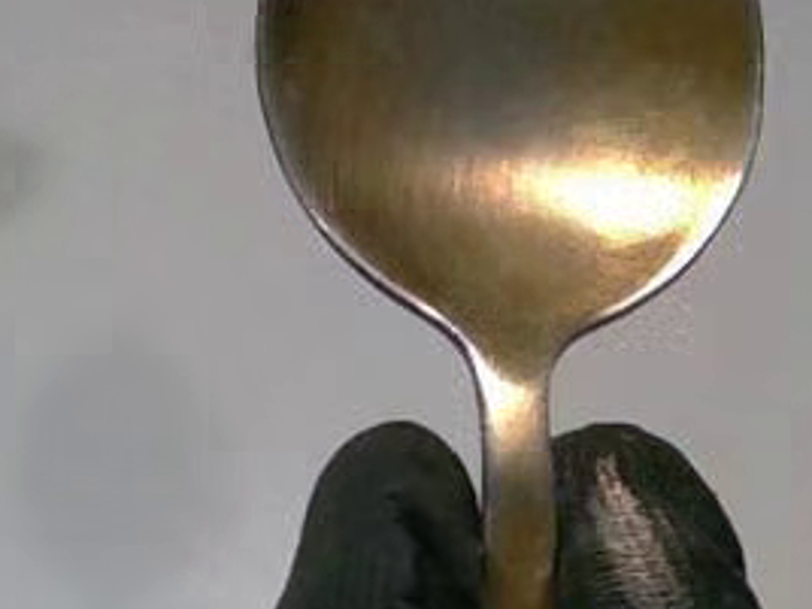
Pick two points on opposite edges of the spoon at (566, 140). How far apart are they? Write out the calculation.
Actual size ≈ 4.4 cm
Opposite edges: (335, 245), (763, 52)
Apparent size = √((763 - 335)² + (245 - 52)²) = 470 px
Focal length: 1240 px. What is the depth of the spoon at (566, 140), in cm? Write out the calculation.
Distance from the camera = focal length · actual size / apparent size = 1240 · 4.4 / 470 = 11.6 cm
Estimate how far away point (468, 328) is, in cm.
11.1
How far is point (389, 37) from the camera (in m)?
0.11
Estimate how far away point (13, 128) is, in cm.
38.8
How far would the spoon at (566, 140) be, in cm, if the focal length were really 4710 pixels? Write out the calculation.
Distance from the camera = focal length · actual size / apparent size = 4710 · 4.4 / 470 = 44.1 cm
